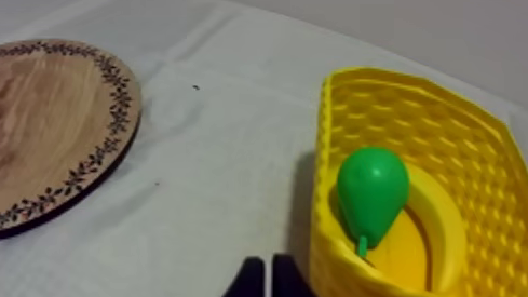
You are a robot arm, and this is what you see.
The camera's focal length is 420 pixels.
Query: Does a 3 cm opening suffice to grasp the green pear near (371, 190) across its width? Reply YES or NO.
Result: NO
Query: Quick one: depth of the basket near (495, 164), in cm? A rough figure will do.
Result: 34
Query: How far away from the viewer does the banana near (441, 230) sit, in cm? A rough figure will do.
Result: 34
